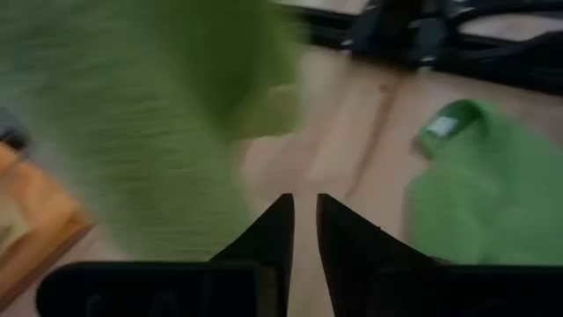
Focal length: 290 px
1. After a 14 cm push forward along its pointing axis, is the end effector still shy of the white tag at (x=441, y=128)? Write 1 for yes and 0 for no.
1
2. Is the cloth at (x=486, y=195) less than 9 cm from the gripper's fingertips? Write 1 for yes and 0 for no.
0
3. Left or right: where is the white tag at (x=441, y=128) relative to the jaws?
Right, judging by the image.
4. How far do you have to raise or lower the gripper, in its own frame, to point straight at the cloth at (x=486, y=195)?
You'd move 5.4 cm down.
